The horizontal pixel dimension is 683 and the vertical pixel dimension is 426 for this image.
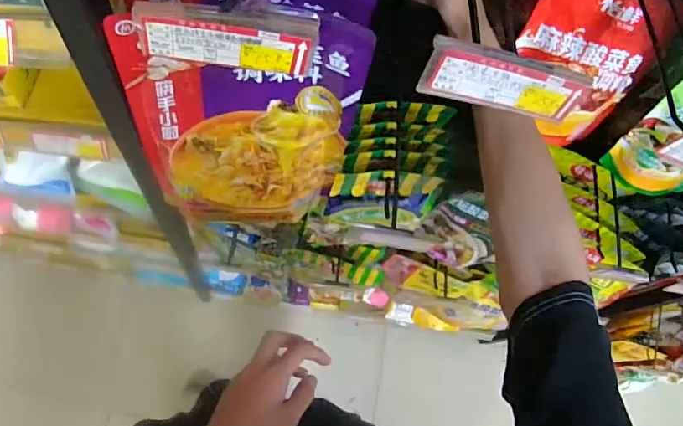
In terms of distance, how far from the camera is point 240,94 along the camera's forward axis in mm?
399

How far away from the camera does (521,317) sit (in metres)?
0.369

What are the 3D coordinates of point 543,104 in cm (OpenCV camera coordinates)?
(12.7, -6.7, 29.7)

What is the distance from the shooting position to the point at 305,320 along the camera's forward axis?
151.7 centimetres

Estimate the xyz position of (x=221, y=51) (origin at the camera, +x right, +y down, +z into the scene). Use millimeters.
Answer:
(-66, -93, 279)

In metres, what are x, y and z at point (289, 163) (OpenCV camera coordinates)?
(-0.046, -0.045, 0.462)

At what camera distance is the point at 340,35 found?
351 mm

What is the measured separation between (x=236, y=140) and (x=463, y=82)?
0.223m

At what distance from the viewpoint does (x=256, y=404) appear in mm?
457

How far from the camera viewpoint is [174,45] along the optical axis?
10.79 inches

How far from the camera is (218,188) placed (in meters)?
0.474

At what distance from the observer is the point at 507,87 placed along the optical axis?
28.6 cm

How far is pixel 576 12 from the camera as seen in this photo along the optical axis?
450 mm
